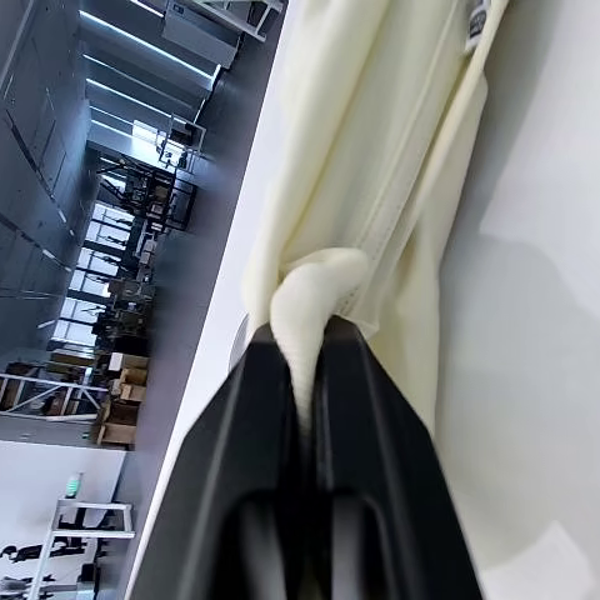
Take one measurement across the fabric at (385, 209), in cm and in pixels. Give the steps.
Actual span: about 5.3 cm
Opposite edges: (268, 189), (452, 221)
Span in pixels = sqrt((452 - 268)^2 + (221 - 189)^2) = 187 px
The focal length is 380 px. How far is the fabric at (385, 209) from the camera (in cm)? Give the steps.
Depth = focal length * actual span / span in pixels = 380 * 5.3 / 187 = 10.8 cm
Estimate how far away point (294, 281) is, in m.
0.082
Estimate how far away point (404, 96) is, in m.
0.105
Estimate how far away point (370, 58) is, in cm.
10.4
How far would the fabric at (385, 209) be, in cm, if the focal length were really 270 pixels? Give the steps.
Depth = focal length * actual span / span in pixels = 270 * 5.3 / 187 = 7.7 cm
